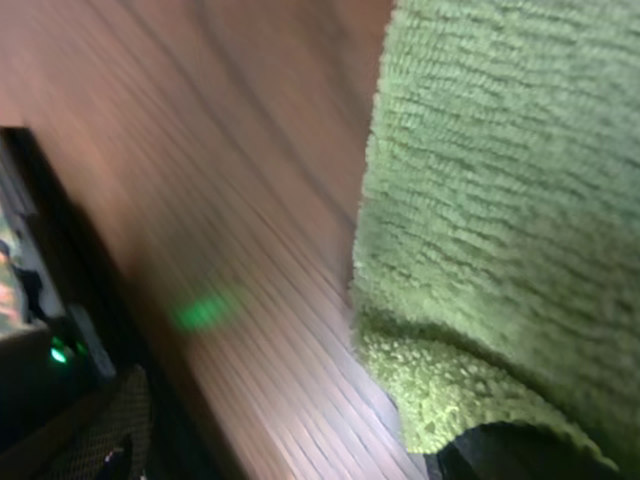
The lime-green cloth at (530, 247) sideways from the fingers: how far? Looks like 0.045 metres right.
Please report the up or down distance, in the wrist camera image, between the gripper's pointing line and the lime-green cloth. Offset is 0.038 metres up.
